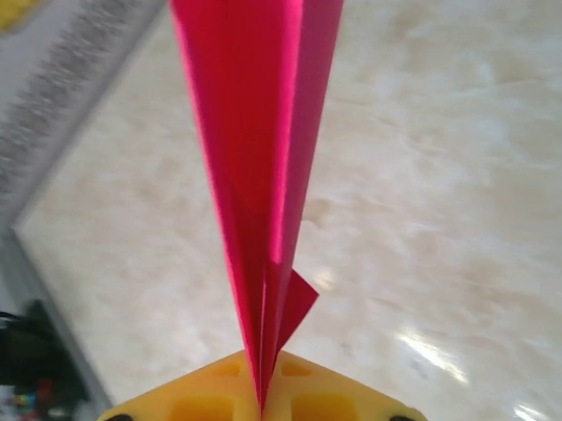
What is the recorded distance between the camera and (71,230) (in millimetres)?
570

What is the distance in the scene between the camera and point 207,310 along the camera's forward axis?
391 mm

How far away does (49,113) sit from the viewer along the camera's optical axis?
2.146 feet

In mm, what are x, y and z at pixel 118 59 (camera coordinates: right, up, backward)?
(-286, 265, -705)

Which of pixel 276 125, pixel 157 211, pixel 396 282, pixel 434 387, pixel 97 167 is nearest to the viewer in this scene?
pixel 276 125

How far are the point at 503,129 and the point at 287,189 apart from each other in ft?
1.027

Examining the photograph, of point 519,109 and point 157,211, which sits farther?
point 157,211

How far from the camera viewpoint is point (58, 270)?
543 mm

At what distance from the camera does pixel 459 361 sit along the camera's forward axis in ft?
0.897

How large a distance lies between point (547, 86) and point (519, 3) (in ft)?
0.306

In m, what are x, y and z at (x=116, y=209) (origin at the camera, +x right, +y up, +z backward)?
(-0.220, 0.001, -0.534)

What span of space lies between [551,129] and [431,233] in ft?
0.370

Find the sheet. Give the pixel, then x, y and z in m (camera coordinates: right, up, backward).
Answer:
(251, 119), at (-0.005, 0.014, -0.065)

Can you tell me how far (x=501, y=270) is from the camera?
0.931 ft

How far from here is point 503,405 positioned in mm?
252

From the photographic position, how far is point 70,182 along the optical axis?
62.6 centimetres

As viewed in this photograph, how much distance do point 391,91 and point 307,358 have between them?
0.252 meters

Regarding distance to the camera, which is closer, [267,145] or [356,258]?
[267,145]
